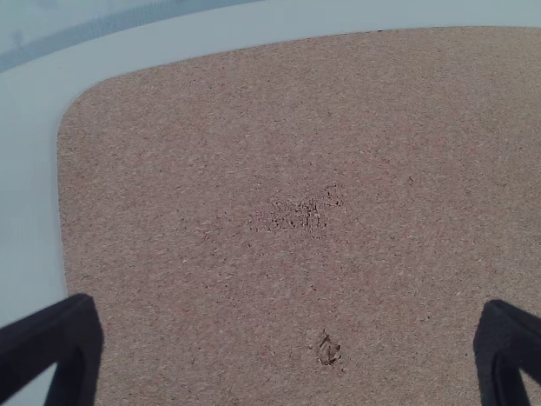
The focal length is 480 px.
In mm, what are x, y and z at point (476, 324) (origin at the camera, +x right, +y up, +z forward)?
(104, -61, 217)

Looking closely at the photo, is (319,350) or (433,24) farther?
(433,24)

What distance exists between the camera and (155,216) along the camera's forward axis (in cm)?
24.0

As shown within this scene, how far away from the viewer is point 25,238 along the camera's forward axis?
235 mm

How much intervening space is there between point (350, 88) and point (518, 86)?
0.128 meters

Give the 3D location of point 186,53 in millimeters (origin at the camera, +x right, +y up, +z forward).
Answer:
(-55, 96, 291)

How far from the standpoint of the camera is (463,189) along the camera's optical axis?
0.251m

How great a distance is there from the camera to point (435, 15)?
31.8 cm

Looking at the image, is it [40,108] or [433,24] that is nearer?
[40,108]

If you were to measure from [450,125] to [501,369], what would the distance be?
21.2 cm

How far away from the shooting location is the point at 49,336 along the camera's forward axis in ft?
0.241

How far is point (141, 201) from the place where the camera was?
0.244m

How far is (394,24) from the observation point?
1.016 ft

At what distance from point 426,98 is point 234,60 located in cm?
12.1

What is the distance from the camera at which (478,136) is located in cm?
26.7

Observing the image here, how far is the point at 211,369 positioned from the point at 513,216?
0.184 m

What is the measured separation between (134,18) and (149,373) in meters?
0.545

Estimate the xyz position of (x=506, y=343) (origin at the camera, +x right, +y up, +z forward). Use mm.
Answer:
(46, -27, 79)

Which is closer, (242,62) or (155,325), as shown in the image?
(155,325)

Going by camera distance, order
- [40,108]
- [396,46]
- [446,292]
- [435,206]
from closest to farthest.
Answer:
[446,292] < [435,206] < [40,108] < [396,46]

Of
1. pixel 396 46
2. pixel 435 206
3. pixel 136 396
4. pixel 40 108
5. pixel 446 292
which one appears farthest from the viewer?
pixel 396 46

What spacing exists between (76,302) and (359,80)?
0.236 meters

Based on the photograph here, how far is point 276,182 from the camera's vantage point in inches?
9.82
